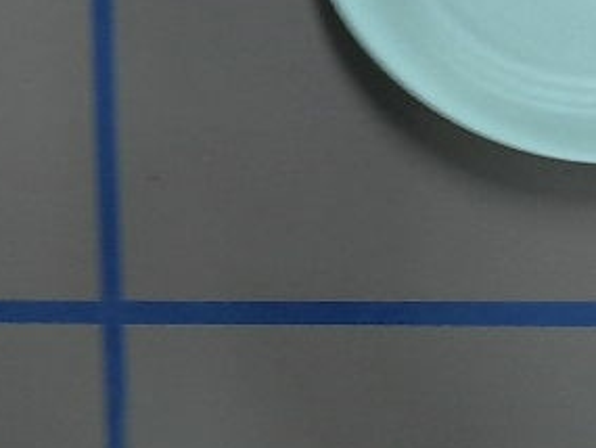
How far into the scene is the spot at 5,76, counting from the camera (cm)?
42.5 cm
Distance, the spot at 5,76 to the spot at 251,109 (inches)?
4.5 in
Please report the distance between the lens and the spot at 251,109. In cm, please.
41.0 cm
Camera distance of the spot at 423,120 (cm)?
40.0 cm
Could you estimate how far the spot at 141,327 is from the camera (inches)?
16.6 in
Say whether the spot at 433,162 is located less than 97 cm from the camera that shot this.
yes
